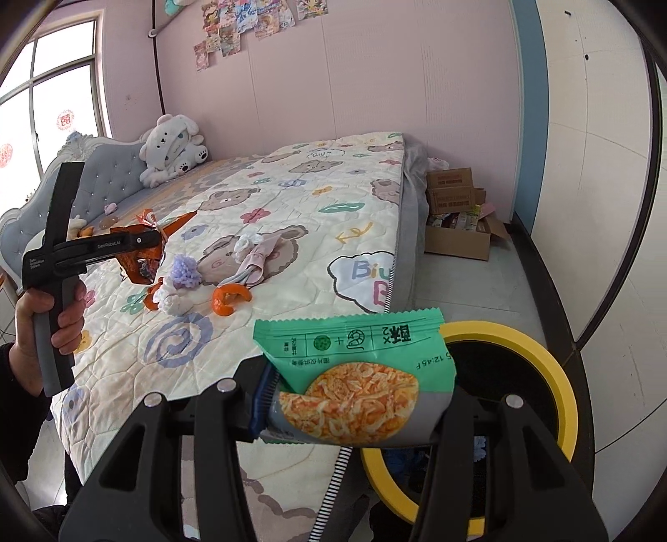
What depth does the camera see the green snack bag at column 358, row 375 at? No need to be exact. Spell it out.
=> three inches
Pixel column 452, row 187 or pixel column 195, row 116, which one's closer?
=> pixel column 452, row 187
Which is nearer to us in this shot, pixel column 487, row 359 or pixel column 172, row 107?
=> pixel column 487, row 359
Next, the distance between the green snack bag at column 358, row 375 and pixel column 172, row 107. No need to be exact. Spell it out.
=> one hundred eleven inches
